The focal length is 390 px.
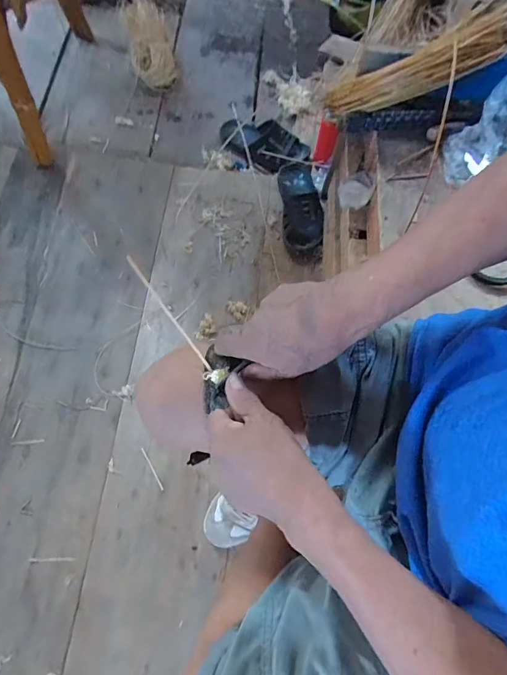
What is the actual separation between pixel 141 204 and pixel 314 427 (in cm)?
75.3

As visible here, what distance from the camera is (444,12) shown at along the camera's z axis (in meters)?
1.153

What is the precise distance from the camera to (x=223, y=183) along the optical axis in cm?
97.6

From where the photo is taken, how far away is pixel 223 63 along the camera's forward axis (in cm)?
117.2

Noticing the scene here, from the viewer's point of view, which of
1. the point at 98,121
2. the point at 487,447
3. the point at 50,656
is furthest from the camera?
the point at 98,121

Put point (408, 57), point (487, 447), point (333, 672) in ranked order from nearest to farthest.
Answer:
point (487, 447) < point (333, 672) < point (408, 57)

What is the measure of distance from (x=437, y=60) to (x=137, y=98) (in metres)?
0.810

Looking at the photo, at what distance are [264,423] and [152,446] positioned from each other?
19.66 inches

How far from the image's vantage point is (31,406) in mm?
750

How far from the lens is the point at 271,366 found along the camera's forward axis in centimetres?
33.8

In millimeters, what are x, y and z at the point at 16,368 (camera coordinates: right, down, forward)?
(-487, 64, 781)

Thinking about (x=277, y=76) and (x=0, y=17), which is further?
(x=277, y=76)

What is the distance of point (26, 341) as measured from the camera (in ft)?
2.637

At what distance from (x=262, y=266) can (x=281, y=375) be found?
593 millimetres

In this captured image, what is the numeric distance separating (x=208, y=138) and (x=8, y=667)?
119.4 cm

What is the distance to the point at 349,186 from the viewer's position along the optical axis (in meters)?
0.667

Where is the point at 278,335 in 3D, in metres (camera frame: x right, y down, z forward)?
(0.021, -0.001, 0.327)

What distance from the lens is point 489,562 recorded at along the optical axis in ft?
0.775

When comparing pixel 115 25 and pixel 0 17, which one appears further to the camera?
pixel 115 25

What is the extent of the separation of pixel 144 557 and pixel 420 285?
2.162ft

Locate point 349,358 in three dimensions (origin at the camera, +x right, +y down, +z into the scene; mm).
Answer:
(87, 20, 356)

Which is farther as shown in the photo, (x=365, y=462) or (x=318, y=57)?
(x=318, y=57)

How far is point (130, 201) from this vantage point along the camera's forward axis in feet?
3.009
